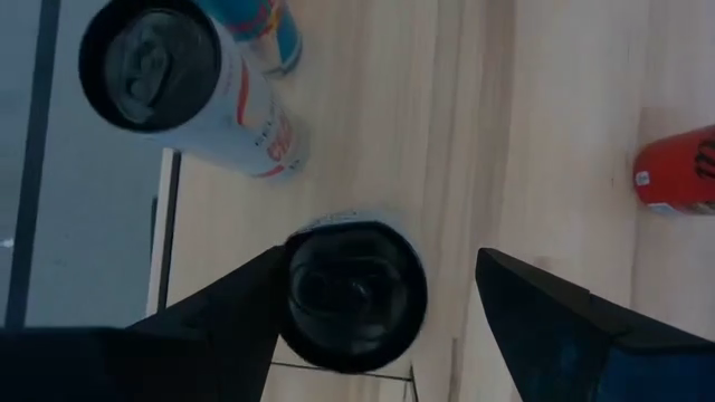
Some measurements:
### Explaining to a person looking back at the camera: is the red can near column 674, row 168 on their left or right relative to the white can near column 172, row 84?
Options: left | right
left

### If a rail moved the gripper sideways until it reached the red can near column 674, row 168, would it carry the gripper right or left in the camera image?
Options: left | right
right

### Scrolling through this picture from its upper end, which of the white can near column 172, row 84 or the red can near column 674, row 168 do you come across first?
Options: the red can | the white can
the white can

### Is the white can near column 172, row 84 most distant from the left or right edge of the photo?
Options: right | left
right

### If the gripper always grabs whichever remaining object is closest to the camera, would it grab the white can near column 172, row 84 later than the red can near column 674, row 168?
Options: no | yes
no

